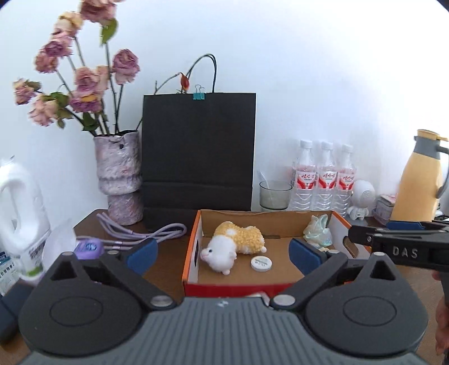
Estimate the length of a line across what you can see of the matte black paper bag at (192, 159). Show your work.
Physical span ≈ 24.7 cm
Endpoints: (141, 159), (253, 161)
Apparent span = √((253 − 141)² + (161 − 159)²) = 112 px
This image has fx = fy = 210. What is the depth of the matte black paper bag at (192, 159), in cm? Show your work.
Depth = focal length × physical span / apparent span = 210 × 24.7 / 112 = 46.3 cm
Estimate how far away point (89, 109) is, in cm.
34.2
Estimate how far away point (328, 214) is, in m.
0.463
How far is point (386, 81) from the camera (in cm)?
44.1
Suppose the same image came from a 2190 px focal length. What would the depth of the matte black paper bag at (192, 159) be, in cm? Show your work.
Depth = focal length × physical span / apparent span = 2190 × 24.7 / 112 = 483.0 cm
